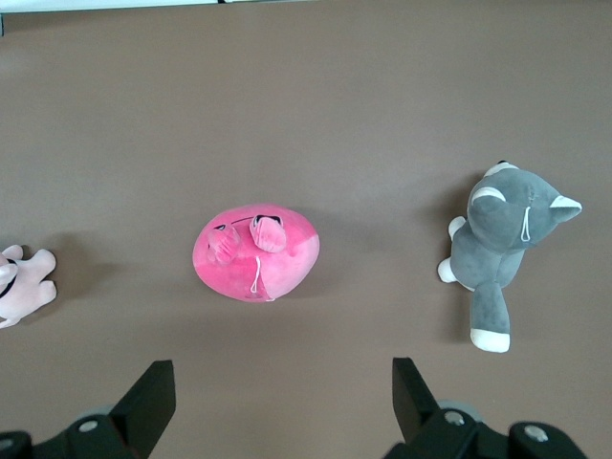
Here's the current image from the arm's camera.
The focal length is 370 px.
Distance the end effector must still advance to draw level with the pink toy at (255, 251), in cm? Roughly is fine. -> Looks like 32 centimeters.
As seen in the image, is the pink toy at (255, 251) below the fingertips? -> No.
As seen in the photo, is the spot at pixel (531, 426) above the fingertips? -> No.
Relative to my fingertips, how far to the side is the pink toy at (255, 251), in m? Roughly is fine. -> Probably 0.05 meters left.
